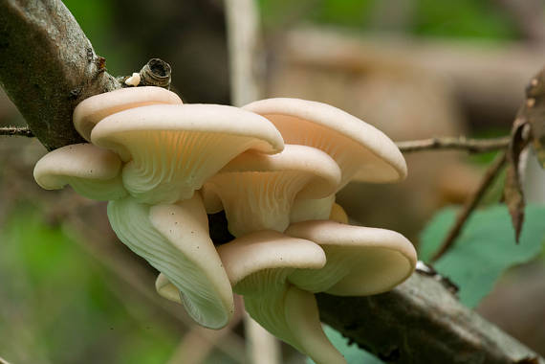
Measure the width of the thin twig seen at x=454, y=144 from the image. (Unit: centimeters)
That'd be about 0.5cm.
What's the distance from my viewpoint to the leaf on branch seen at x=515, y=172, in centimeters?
The depth is 36.0cm.
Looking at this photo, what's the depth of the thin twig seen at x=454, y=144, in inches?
15.4in or so.
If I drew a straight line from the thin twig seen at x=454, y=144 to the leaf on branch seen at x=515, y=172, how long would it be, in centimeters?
Estimated: 4.0cm.
